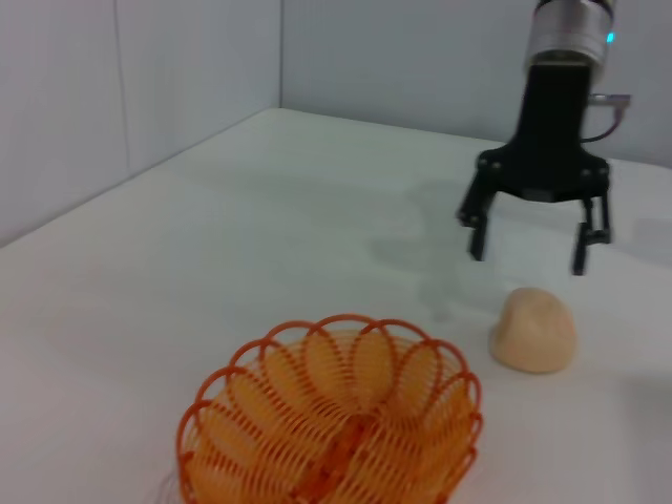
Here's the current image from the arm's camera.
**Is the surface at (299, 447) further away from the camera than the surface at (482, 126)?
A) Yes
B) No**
B

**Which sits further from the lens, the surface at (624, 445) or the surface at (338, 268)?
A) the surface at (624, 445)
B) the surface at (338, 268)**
B

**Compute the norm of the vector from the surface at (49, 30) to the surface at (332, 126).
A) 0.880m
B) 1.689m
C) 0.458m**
C

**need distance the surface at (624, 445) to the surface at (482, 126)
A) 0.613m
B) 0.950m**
A

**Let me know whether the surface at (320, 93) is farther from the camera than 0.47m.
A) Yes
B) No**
A

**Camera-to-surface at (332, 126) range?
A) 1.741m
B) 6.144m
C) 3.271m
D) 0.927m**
D

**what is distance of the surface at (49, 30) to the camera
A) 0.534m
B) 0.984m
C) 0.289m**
A

